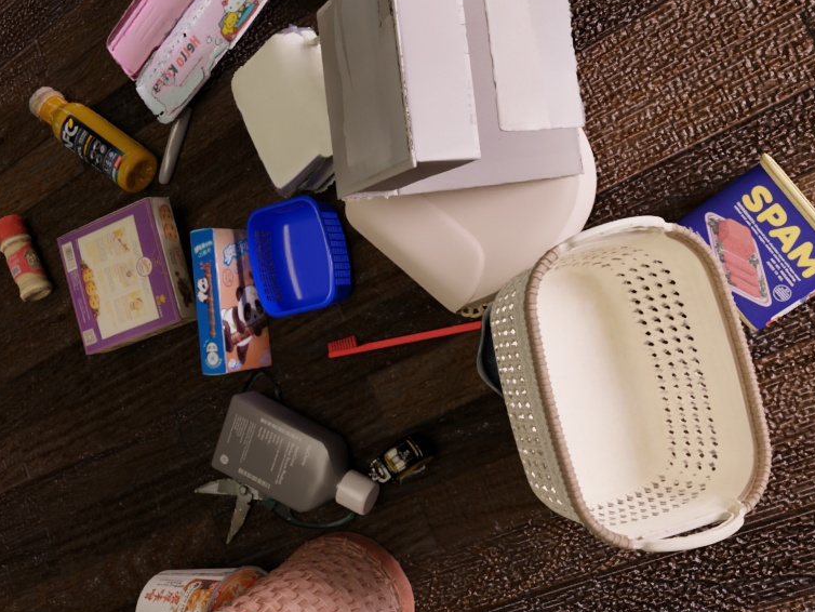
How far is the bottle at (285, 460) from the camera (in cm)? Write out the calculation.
Edge pixels: (223, 423), (374, 503)
Physical size across the view: about 17.6 cm
Size in pixels = sqrt((374 - 223)^2 + (503 - 423)^2) = 171 px
Focal length: about 990 px
Depth = focal length * physical size / size in pixels = 990 * 17.6 / 171 = 101.9 cm
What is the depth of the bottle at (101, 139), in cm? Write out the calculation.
Edge pixels: (33, 93), (152, 182)
Physical size across the view: about 17.5 cm
Size in pixels = sqrt((152 - 33)^2 + (182 - 93)^2) = 149 px
Depth = focal length * physical size / size in pixels = 990 * 17.5 / 149 = 116.3 cm
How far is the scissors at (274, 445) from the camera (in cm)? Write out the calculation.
Edge pixels: (234, 394), (366, 514)
Physical size across the view: about 19.3 cm
Size in pixels = sqrt((366 - 234)^2 + (514 - 394)^2) = 178 px
Depth = focal length * physical size / size in pixels = 990 * 19.3 / 178 = 107.3 cm
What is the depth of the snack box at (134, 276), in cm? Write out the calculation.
Edge pixels: (111, 212), (147, 338)
Physical size across the view: about 14.8 cm
Size in pixels = sqrt((147 - 111)^2 + (338 - 212)^2) = 131 px
Depth = focal length * physical size / size in pixels = 990 * 14.8 / 131 = 111.8 cm
